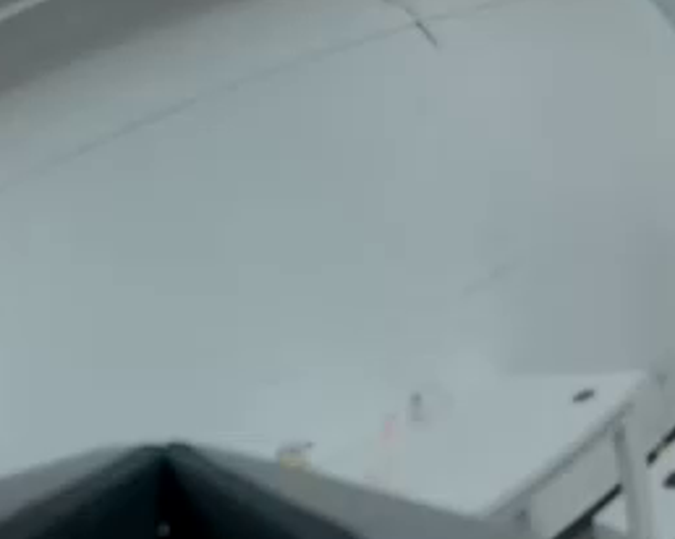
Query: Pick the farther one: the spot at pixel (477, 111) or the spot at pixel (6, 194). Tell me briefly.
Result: That's the spot at pixel (477, 111).
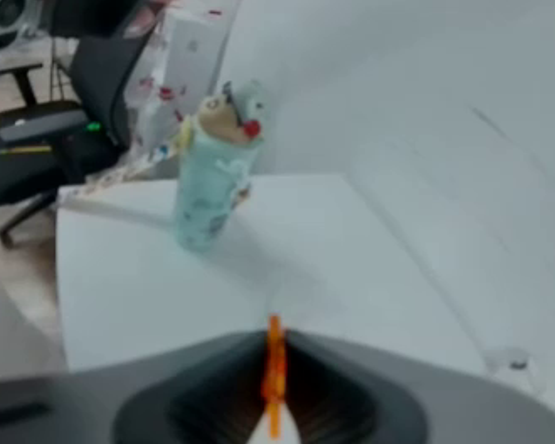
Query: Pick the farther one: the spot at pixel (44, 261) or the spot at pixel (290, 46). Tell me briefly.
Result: That's the spot at pixel (44, 261).
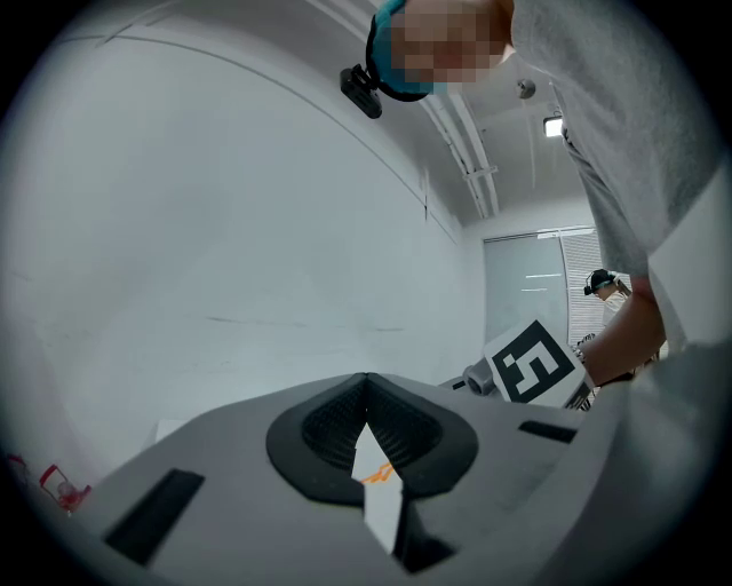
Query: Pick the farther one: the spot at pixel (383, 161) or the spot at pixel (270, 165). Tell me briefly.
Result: That's the spot at pixel (383, 161).
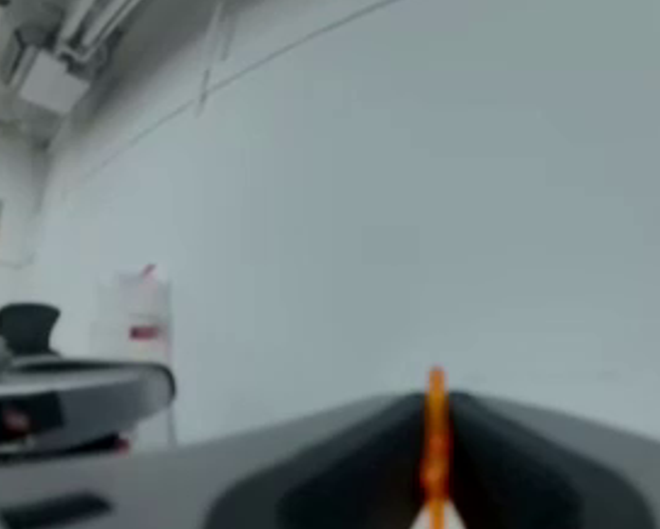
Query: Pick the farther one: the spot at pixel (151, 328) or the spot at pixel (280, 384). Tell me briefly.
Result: That's the spot at pixel (151, 328).
